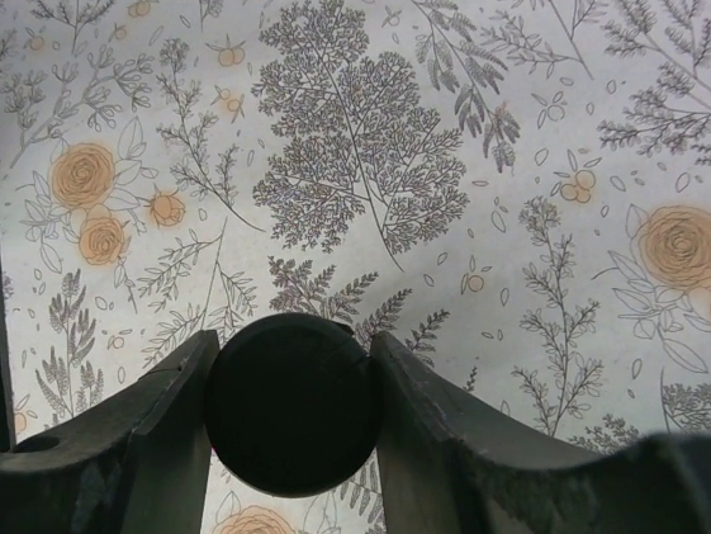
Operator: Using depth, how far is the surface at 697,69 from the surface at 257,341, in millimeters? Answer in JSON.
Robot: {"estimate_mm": 267}
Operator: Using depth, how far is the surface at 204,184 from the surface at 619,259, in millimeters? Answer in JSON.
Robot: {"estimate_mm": 204}
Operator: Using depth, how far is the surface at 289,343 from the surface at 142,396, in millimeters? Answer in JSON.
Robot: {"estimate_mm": 38}
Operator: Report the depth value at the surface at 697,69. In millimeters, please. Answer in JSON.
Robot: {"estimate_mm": 280}
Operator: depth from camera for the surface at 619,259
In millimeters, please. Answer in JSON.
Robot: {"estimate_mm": 262}
